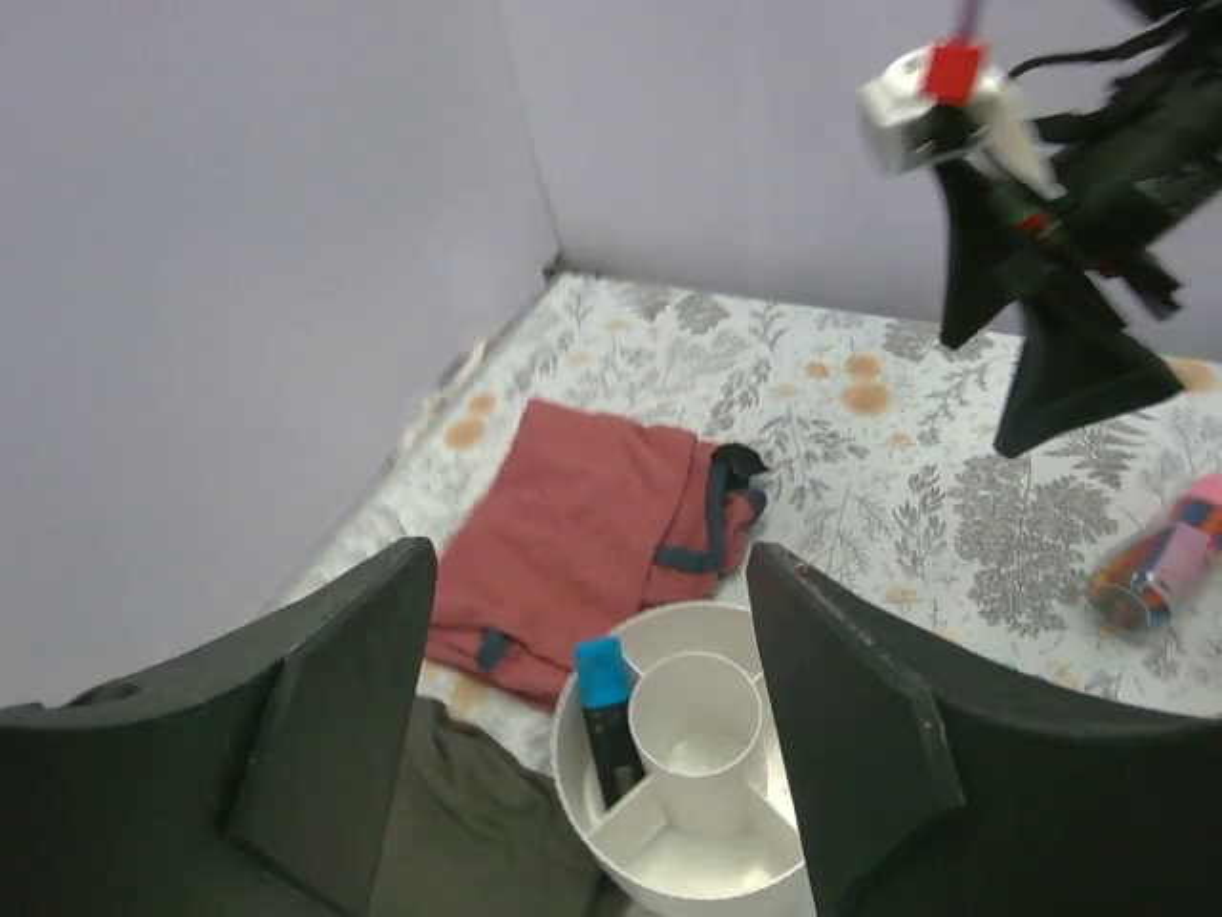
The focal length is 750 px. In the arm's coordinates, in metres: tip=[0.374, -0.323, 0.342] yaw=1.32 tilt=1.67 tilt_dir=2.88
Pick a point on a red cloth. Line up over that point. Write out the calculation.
Red cloth: at (548, 564)
Where the gripper would land: below the picture
Error right in the picture ≈ -0.074 m
Error up in the picture ≈ 0.230 m
Picture right, in the arm's axes = (cos(yaw), sin(yaw)) = (cos(1.32), sin(1.32)) = (0.248, 0.969)
Picture up, in the arm's axes = (-sin(yaw), cos(yaw)) = (-0.969, 0.248)
Move = error right · picture right + error up · picture up = -0.074 · (0.248, 0.969) + 0.230 · (-0.969, 0.248) = (-0.241, -0.015) m
New position = tip + move = (0.374, -0.323) + (-0.241, -0.015) = (0.133, -0.338) m
Distance to move = √((-0.241)² + (-0.015)²) = 0.241 m
Already lined up (within 0.02 m)? 0.241 ≥ 0.02, so no
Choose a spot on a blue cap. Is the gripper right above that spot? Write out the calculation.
Blue cap: at (600, 658)
Where the gripper would land: below the picture
Error right in the picture ≈ -0.027 m
Error up in the picture ≈ 0.106 m
Picture right, in the arm's axes = (cos(yaw), sin(yaw)) = (cos(1.32), sin(1.32)) = (0.248, 0.969)
Picture up, in the arm's axes = (-sin(yaw), cos(yaw)) = (-0.969, 0.248)
Move = error right · picture right + error up · picture up = -0.027 · (0.248, 0.969) + 0.106 · (-0.969, 0.248) = (-0.109, 0.000) m
New position = tip + move = (0.374, -0.323) + (-0.109, 0.000) = (0.265, -0.323) m
Distance to move = √((-0.109)² + 0.000²) = 0.109 m
Lined up (within 0.02 m)? 0.109 ≥ 0.02, so no
